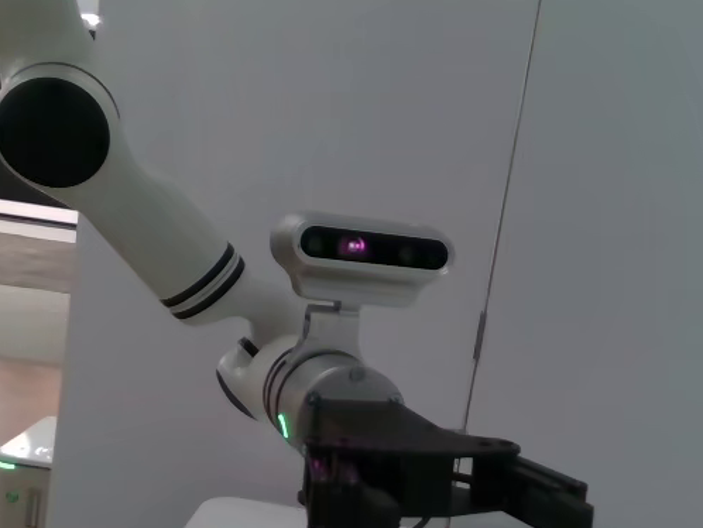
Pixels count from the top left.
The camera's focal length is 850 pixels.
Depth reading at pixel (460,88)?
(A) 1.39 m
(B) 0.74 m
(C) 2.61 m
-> B
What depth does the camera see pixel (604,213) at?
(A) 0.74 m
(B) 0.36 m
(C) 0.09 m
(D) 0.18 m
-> A
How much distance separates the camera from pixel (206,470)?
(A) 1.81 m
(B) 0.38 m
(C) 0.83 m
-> C
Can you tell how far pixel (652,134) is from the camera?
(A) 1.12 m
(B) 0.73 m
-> B
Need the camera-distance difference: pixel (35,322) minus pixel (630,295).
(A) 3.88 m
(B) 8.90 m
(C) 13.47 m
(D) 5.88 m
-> A
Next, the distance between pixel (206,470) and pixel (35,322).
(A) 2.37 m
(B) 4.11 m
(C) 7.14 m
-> B
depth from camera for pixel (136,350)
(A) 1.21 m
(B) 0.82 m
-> B
